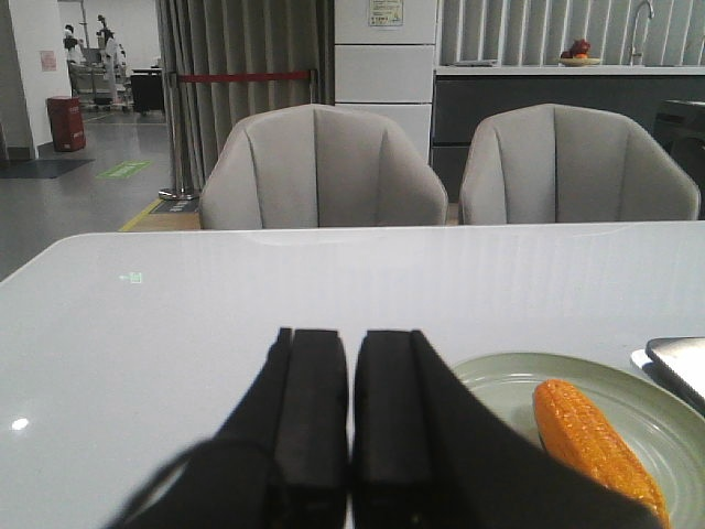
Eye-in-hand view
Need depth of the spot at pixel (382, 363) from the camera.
10.1 cm
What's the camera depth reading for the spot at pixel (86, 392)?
46.3 cm
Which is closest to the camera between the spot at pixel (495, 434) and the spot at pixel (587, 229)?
the spot at pixel (495, 434)
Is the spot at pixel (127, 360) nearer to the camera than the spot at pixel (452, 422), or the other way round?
the spot at pixel (452, 422)
